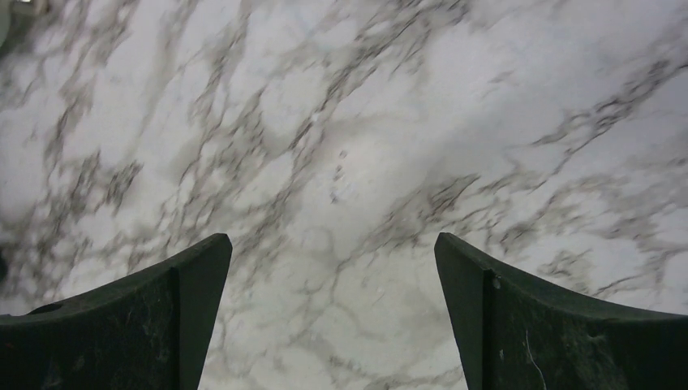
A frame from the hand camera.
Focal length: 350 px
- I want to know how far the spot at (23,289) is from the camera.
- approx. 44.0cm
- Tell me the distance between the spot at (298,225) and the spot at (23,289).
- approx. 40.3cm
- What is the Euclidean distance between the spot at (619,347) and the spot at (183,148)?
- approx. 33.8cm
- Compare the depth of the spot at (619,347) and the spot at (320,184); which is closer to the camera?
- the spot at (619,347)
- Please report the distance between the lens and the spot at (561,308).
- approx. 7.0cm
